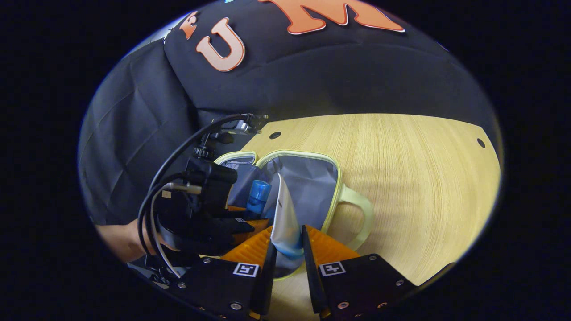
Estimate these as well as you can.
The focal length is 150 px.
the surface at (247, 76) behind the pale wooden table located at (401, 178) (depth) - 21 centimeters.
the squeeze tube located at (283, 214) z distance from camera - 11 centimeters.
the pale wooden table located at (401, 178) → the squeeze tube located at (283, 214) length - 28 centimeters.
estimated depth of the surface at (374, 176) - 28 centimeters.
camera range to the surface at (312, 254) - 9 centimeters.
